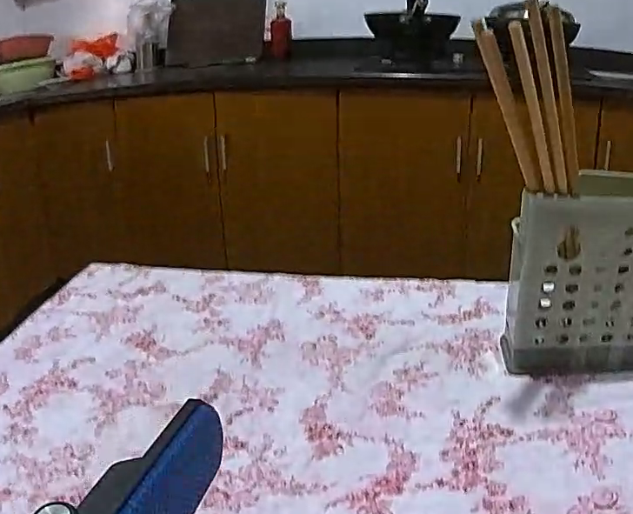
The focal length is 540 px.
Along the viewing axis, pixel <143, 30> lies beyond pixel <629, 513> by 178 centimeters.
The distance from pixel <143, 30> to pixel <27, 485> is 211 centimeters.
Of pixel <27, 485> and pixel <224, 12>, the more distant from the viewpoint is pixel <224, 12>.
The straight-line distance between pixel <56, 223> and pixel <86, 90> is 51 centimeters.
